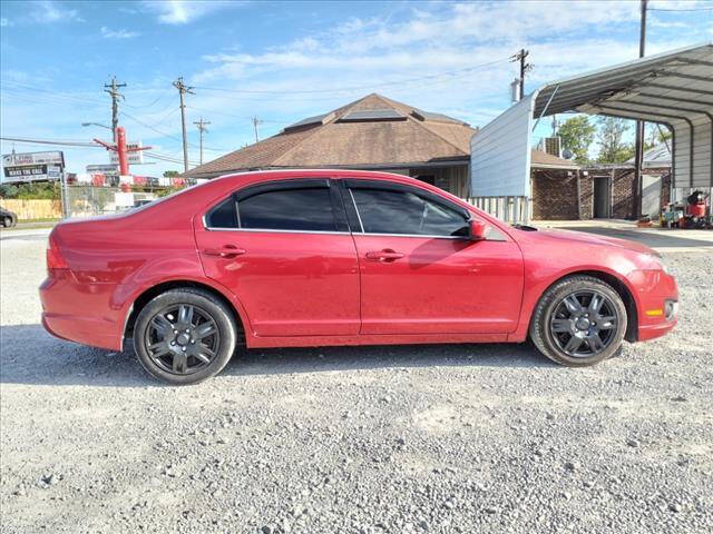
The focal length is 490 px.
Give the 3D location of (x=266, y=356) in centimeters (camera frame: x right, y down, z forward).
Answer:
(-80, 80, 433)

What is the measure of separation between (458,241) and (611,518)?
2.14 metres

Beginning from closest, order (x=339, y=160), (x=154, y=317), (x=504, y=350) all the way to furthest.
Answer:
(x=154, y=317) < (x=504, y=350) < (x=339, y=160)

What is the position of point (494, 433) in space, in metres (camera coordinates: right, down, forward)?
(0.81, 0.98, 2.87)

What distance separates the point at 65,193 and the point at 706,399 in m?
22.1

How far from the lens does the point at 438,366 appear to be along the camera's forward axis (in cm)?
395

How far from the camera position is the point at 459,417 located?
3.07 meters

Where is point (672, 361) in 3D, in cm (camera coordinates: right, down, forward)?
(257, 77, 396)

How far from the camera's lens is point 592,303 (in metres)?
3.85

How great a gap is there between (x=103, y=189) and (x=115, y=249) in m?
40.2

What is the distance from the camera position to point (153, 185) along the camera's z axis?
179 ft

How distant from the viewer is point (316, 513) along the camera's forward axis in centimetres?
220

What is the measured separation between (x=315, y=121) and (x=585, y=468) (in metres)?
23.2

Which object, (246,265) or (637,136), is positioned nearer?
(246,265)

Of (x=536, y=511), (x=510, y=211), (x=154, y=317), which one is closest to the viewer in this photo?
(x=536, y=511)

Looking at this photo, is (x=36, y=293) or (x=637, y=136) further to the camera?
(x=637, y=136)

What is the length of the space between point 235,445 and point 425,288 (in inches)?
69.6

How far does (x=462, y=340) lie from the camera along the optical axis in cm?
392

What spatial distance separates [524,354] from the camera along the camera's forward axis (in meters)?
4.21

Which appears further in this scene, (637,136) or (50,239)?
(637,136)

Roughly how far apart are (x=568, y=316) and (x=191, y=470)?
117 inches

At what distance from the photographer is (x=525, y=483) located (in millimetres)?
2377

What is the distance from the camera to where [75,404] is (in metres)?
3.46
